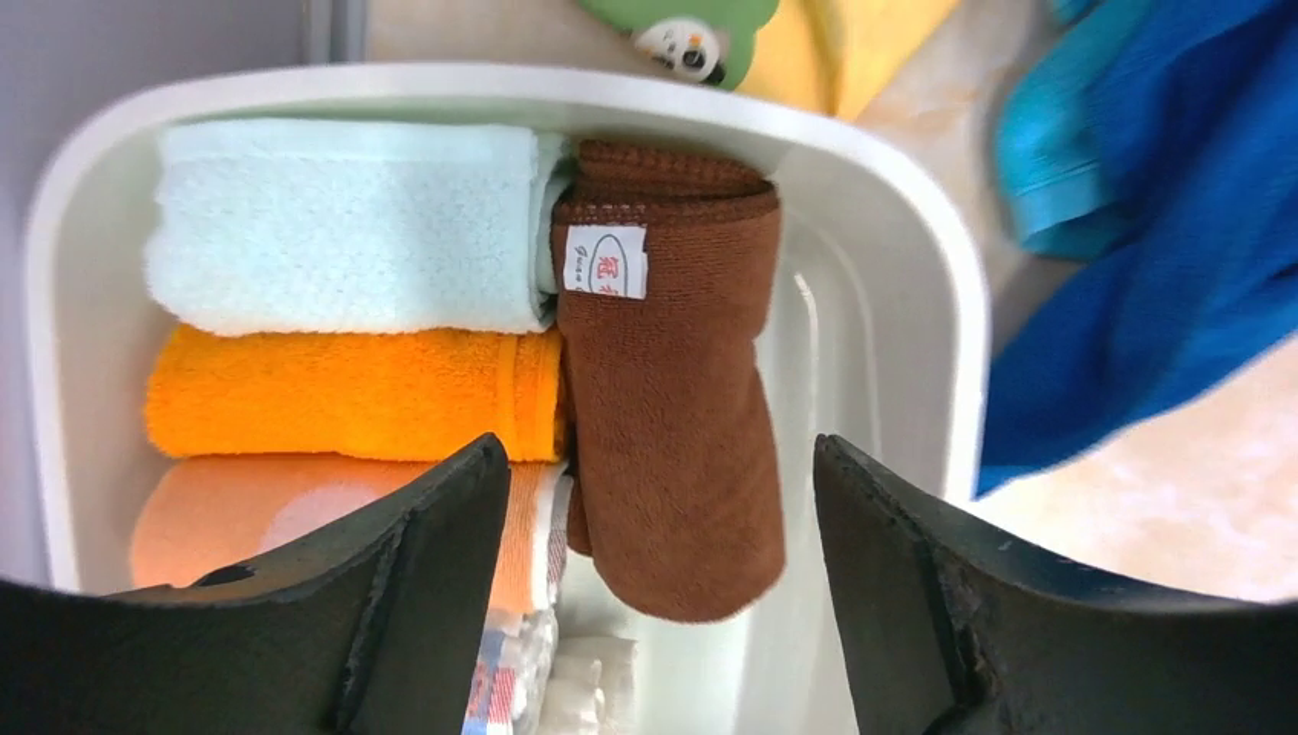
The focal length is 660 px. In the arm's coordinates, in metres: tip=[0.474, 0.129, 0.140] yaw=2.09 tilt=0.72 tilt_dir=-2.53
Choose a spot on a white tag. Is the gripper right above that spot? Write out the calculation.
White tag: at (606, 264)
Where the gripper would land: (674, 403)
Gap right in the picture ≈ -0.019 m
Gap up in the picture ≈ 0.042 m
Picture right, in the arm's axes = (cos(yaw), sin(yaw)) = (cos(2.09), sin(2.09)) = (-0.496, 0.868)
Picture up, in the arm's axes = (-sin(yaw), cos(yaw)) = (-0.868, -0.496)
Move = gap right * picture right + gap up * picture up = -0.019 * (-0.496, 0.868) + 0.042 * (-0.868, -0.496) = (-0.027, -0.037) m
Target = tip + move = (0.474, 0.129) + (-0.027, -0.037) = (0.447, 0.092) m
Distance to move = sqrt((-0.027)^2 + (-0.037)^2) = 0.046 m
Lined up (within 0.02 m)? 0.046 >= 0.02, so no
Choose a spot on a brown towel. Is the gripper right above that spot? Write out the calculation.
Brown towel: at (678, 478)
Where the gripper would land: (674, 403)
Gap right in the picture ≈ 0.001 m
Gap up in the picture ≈ -0.026 m
Picture right, in the arm's axes = (cos(yaw), sin(yaw)) = (cos(2.09), sin(2.09)) = (-0.496, 0.868)
Picture up, in the arm's axes = (-sin(yaw), cos(yaw)) = (-0.868, -0.496)
Move = gap right * picture right + gap up * picture up = 0.001 * (-0.496, 0.868) + (-0.026) * (-0.868, -0.496) = (0.022, 0.014) m
Target = tip + move = (0.474, 0.129) + (0.022, 0.014) = (0.496, 0.143) m
Distance to move = sqrt(0.022^2 + 0.014^2) = 0.026 m
Lined up (within 0.02 m)? 0.026 >= 0.02, so no
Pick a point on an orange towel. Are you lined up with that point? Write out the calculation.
Orange towel: at (375, 397)
Where the gripper would land: (674, 403)
Gap right in the picture ≈ -0.096 m
Gap up in the picture ≈ -0.001 m
Picture right, in the arm's axes = (cos(yaw), sin(yaw)) = (cos(2.09), sin(2.09)) = (-0.496, 0.868)
Picture up, in the arm's axes = (-sin(yaw), cos(yaw)) = (-0.868, -0.496)
Move = gap right * picture right + gap up * picture up = -0.096 * (-0.496, 0.868) + (-0.001) * (-0.868, -0.496) = (0.048, -0.083) m
Target = tip + move = (0.474, 0.129) + (0.048, -0.083) = (0.522, 0.046) m
Distance to move = sqrt(0.048^2 + (-0.083)^2) = 0.096 m
Lined up (within 0.02 m)? 0.096 >= 0.02, so no
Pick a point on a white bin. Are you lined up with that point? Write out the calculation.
White bin: at (871, 352)
Where the gripper would land: (674, 403)
Gap right in the picture ≈ 0.066 m
Gap up in the picture ≈ 0.012 m
Picture right, in the arm's axes = (cos(yaw), sin(yaw)) = (cos(2.09), sin(2.09)) = (-0.496, 0.868)
Picture up, in the arm's axes = (-sin(yaw), cos(yaw)) = (-0.868, -0.496)
Move = gap right * picture right + gap up * picture up = 0.066 * (-0.496, 0.868) + 0.012 * (-0.868, -0.496) = (-0.043, 0.051) m
Target = tip + move = (0.474, 0.129) + (-0.043, 0.051) = (0.431, 0.180) m
Distance to move = sqrt((-0.043)^2 + 0.051^2) = 0.067 m
Lined up (within 0.02 m)? 0.067 >= 0.02, so no
